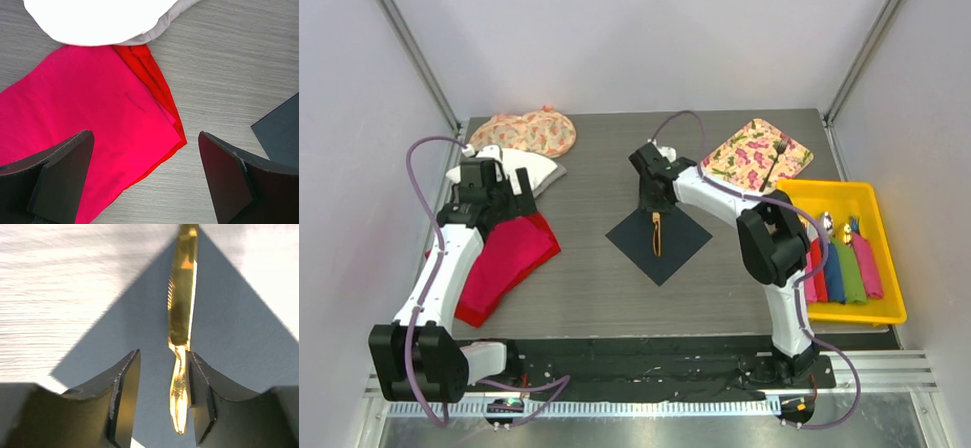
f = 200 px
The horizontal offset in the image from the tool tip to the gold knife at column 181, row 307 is 15 mm to the right.
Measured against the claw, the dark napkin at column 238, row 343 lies right.
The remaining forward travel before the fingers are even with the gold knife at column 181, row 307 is 39 mm.
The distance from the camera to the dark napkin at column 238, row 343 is 177 mm.
